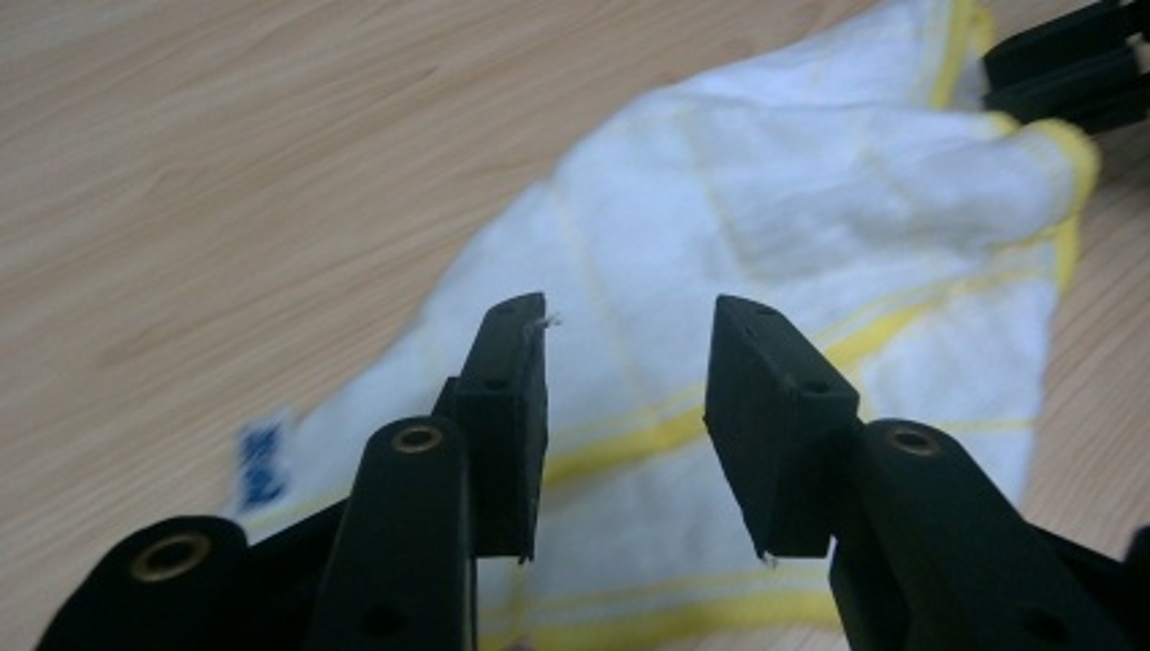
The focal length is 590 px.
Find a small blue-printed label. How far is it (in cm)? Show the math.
Pixel: (261, 438)
Opposite edges: (263, 421), (263, 505)
Size in pixels = 505 - 421 = 84 px
True size: about 2.2 cm
Depth = focal length * true size / size in pixels = 590 * 2.2 / 84 = 15.5 cm
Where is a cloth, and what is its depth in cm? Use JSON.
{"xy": [809, 183], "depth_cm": 17.1}
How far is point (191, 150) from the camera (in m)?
0.207
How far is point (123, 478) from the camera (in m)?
0.146
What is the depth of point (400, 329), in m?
0.170
